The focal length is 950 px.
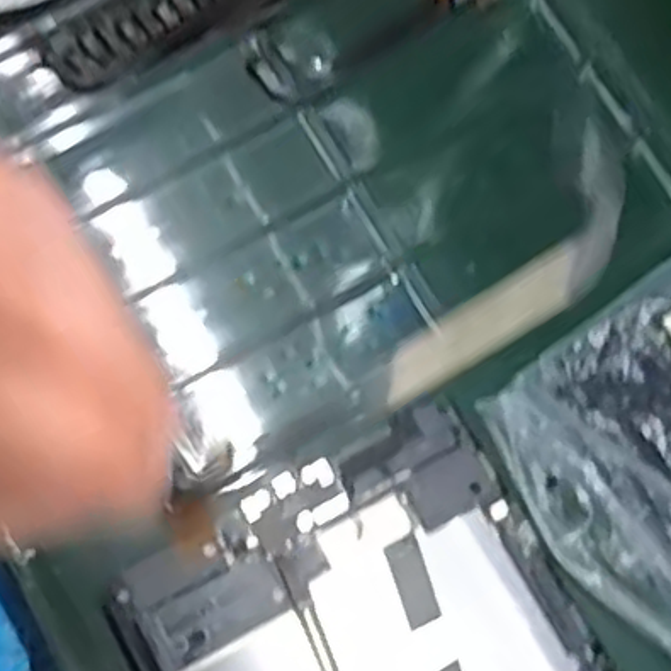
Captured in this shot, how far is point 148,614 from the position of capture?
1.078 feet

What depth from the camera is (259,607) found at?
0.337 metres

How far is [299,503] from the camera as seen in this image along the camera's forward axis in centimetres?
35.1

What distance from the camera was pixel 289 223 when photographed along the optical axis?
1.360ft

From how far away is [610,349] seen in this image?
404 mm

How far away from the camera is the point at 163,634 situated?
12.89 inches

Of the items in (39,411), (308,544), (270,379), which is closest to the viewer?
(39,411)

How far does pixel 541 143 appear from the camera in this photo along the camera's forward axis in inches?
17.37

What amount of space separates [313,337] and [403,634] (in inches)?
5.05

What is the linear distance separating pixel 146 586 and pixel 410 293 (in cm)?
16.7

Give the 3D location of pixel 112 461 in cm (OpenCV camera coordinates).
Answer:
(-3.7, 2.1, 15.5)

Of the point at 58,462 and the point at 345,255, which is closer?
the point at 58,462

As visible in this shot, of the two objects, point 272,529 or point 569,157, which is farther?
point 569,157

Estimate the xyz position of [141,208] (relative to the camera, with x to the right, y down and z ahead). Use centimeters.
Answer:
(-8.2, -5.3, 40.8)

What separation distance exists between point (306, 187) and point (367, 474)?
132mm

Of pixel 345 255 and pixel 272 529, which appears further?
pixel 345 255

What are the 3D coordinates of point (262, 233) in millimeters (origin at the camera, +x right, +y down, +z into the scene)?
(-32, -42, 411)

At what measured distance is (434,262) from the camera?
42.0 centimetres

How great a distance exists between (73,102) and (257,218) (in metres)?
0.094

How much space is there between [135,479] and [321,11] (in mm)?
336

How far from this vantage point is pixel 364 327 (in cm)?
40.5

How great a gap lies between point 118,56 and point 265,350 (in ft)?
0.482

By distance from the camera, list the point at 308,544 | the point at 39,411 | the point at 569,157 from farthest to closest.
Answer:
1. the point at 569,157
2. the point at 308,544
3. the point at 39,411
